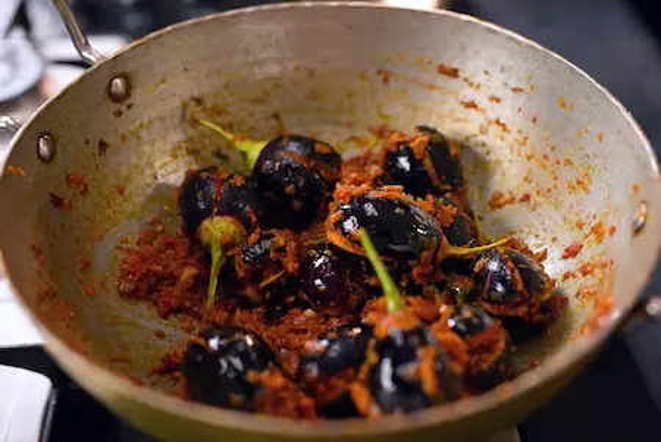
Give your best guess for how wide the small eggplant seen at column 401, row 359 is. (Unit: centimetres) 3.4 cm or so.
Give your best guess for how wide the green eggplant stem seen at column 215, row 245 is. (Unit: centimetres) 1.8 cm or so.
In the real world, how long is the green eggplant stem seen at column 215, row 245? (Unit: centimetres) Estimated 4.7 cm.
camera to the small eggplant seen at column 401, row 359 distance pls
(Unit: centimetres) Its depth is about 45.5 cm.
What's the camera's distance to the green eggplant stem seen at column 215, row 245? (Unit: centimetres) Maybe 56.7 cm.
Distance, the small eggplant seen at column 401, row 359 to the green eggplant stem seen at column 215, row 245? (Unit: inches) Looks like 5.8 in.
